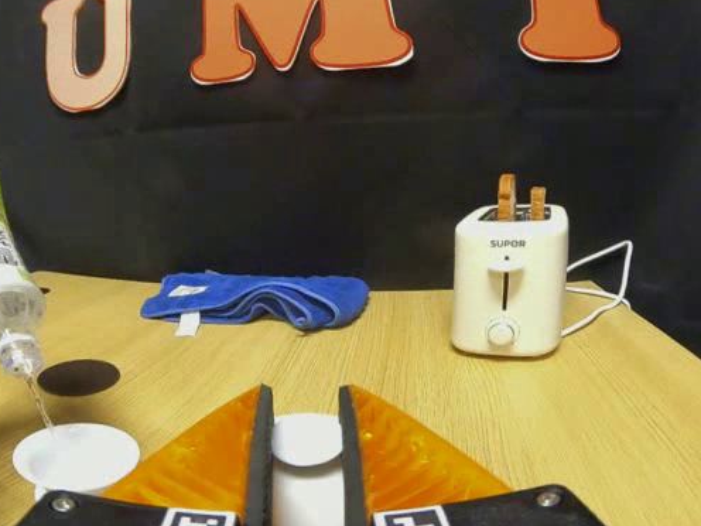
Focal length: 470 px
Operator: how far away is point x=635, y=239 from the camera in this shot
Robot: Approx. 0.532 metres
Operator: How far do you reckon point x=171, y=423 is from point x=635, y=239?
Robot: Approx. 0.600 metres
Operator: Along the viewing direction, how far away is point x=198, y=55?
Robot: Approx. 0.611 metres
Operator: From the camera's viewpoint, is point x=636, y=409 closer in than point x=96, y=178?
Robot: Yes
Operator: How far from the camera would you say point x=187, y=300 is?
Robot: Approx. 0.647 metres
